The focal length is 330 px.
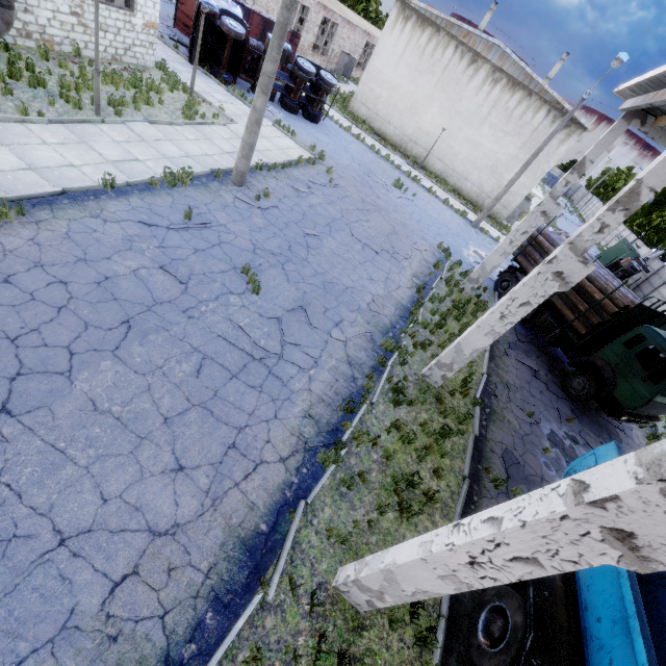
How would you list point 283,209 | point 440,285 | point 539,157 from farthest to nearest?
point 539,157
point 440,285
point 283,209

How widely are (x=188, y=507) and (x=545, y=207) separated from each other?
14514 mm

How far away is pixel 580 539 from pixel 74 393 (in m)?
6.87

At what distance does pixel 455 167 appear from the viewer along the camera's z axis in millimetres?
27328

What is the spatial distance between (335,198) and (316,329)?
910 cm

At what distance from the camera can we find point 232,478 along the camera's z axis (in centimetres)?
573

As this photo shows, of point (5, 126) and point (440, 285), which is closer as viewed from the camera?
point (5, 126)

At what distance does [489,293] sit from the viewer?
663 inches

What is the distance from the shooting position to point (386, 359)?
917 centimetres

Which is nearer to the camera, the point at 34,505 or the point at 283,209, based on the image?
the point at 34,505

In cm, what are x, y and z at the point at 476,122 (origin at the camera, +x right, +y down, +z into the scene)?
(1090, -1605, 2536)

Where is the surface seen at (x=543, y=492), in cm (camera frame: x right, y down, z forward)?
(188, 142, 296)

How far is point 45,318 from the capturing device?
602cm

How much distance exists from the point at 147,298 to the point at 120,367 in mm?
1879

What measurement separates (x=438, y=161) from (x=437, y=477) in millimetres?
27370

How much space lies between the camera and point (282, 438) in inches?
261

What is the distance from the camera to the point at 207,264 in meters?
8.85

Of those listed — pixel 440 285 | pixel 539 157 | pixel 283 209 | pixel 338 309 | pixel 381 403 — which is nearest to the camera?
pixel 381 403

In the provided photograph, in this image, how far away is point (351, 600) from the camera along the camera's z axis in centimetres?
529

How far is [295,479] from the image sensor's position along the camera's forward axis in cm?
621

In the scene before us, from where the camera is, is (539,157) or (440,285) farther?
(539,157)

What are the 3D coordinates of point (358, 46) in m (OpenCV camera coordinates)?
(3.21, -36.05, 41.88)

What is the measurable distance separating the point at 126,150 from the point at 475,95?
82.4 ft
